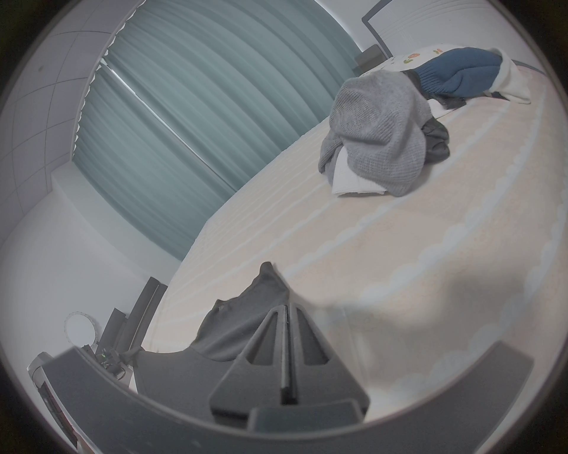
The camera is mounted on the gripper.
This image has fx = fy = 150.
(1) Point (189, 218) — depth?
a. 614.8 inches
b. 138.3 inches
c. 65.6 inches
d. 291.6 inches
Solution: c. 65.6 inches
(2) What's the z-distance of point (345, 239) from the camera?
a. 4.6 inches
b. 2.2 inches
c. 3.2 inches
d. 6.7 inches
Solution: d. 6.7 inches
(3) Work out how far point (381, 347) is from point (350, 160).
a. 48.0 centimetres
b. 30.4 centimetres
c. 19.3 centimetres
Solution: c. 19.3 centimetres
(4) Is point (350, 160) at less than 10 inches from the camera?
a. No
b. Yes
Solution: b. Yes
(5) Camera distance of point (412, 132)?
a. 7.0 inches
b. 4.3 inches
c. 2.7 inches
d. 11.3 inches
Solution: b. 4.3 inches
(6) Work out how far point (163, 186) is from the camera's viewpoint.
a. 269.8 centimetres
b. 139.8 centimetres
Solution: b. 139.8 centimetres
